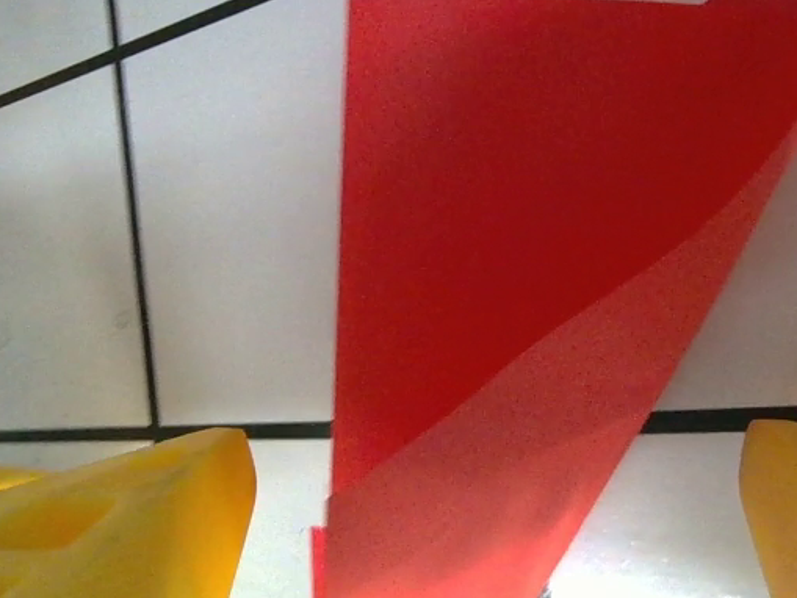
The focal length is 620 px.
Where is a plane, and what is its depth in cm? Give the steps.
Location: (512, 210)
Edges: (570, 541), (606, 1)
Size in the image = √((606 - 570)² + (541 - 1)²) = 541 px
Physical size ≈ 9.7 cm
Distance = focal length × physical size / size in the image = 620 × 9.7 / 541 = 11.1 cm
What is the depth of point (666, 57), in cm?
10.3
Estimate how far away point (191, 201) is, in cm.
15.2
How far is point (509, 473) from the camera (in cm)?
11.6
